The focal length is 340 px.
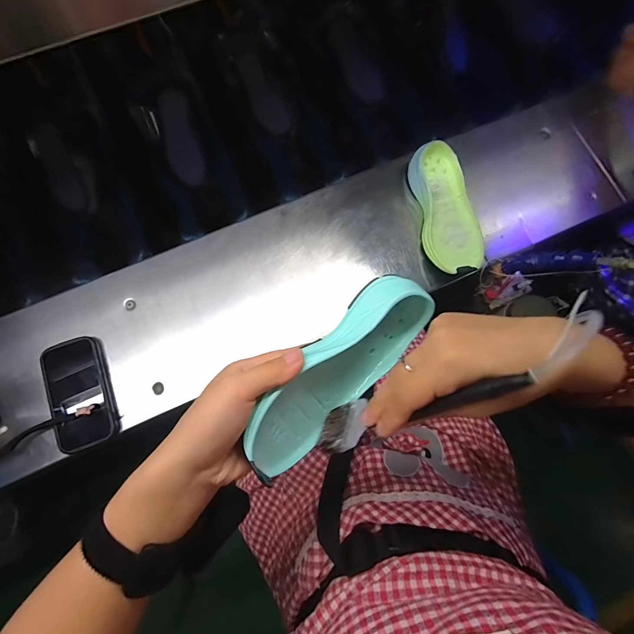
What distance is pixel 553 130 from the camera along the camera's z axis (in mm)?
622

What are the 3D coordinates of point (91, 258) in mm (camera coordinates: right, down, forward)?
(-405, -106, 611)

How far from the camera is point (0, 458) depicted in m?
0.47

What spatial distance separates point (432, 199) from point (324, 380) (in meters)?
0.40

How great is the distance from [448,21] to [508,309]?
22.62 inches

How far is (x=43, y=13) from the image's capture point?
0.61m

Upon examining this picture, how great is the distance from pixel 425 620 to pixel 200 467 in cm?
17.5

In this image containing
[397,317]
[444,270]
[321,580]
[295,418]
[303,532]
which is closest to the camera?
[295,418]

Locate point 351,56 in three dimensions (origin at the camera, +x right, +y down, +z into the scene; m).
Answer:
(0.067, -0.502, 0.653)

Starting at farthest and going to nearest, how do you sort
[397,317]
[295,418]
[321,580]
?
[321,580], [397,317], [295,418]

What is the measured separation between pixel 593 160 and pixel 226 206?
2.178ft

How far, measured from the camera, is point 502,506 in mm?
381

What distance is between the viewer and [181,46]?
27.75 inches

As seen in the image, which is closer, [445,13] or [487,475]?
[487,475]

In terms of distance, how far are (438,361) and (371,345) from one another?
97mm

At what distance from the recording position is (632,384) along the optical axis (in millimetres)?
201

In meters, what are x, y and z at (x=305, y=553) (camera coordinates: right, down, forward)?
(-0.013, 0.250, 0.359)

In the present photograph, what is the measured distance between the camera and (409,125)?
2.320ft

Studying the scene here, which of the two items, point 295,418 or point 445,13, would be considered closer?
point 295,418

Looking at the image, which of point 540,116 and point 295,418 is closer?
point 295,418

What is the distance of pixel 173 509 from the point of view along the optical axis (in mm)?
213

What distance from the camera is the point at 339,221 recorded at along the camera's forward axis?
0.57m

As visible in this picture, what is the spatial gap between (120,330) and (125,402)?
0.359 feet
